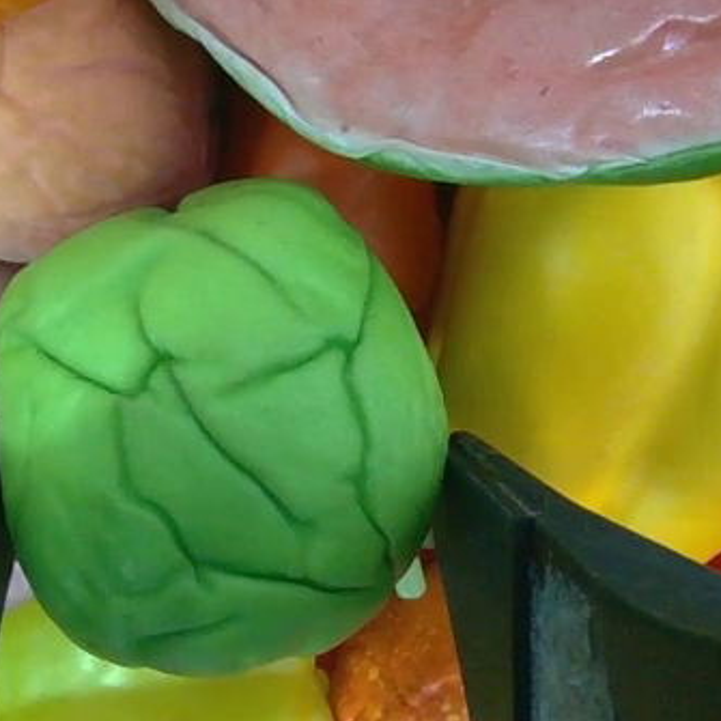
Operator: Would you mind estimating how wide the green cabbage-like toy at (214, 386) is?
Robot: About 5.8 centimeters.
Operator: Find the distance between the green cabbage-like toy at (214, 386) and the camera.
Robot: Roughly 11.2 centimeters.
